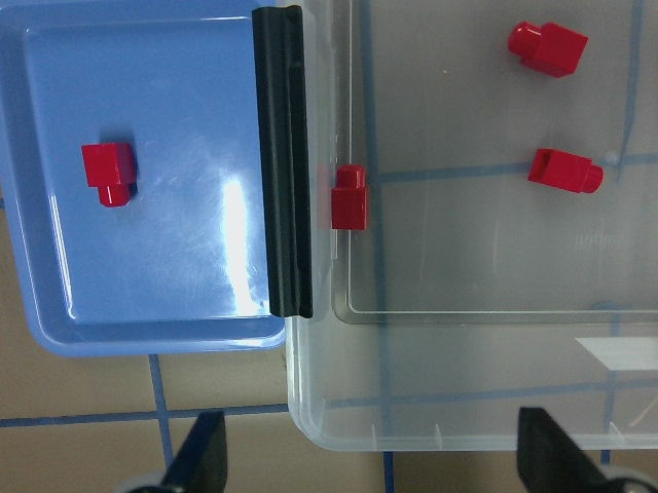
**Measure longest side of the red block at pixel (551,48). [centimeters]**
6.1

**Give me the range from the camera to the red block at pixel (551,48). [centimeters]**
39.8

